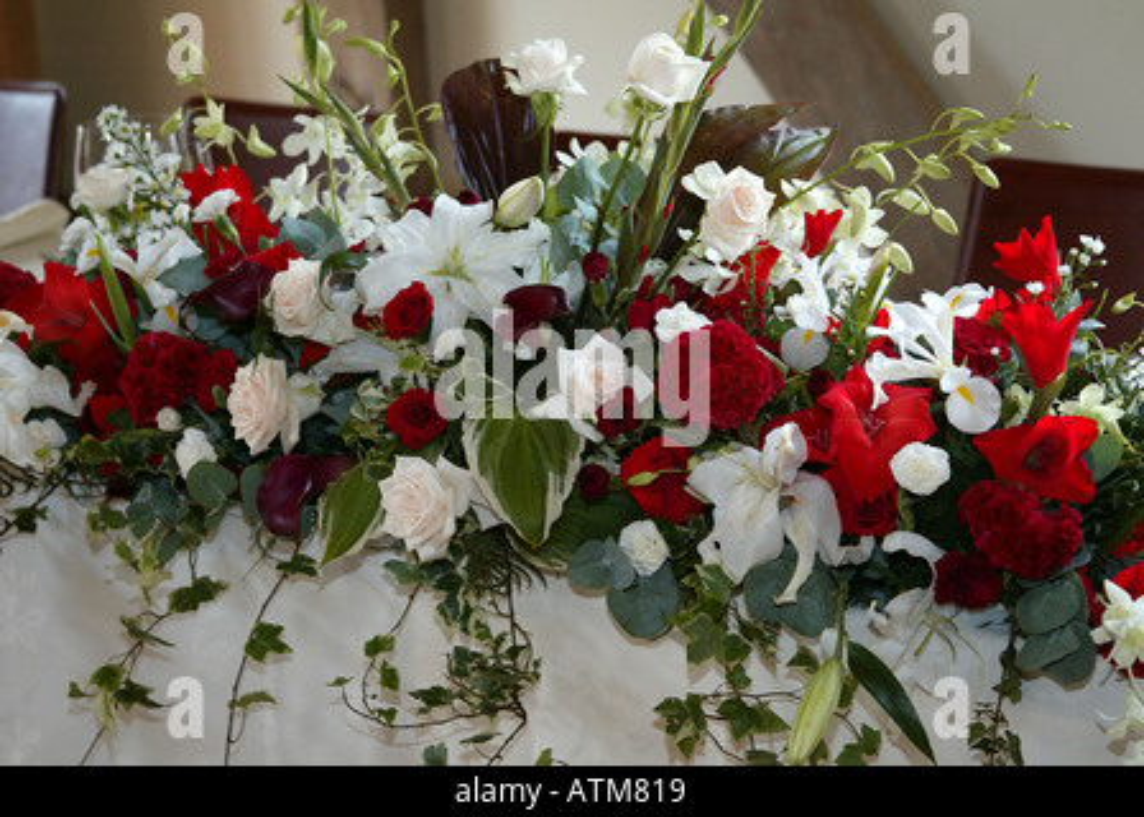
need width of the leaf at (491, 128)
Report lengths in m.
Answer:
About 0.077 meters across.
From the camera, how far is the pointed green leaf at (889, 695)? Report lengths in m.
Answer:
The depth is 1.455 meters.
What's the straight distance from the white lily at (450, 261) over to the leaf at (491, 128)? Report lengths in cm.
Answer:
About 18.9 centimeters, straight-line.
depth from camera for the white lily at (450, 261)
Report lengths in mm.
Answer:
The camera is 1604 millimeters from the white lily at (450, 261).
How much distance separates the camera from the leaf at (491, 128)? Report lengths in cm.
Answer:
173.9 centimeters from the camera.
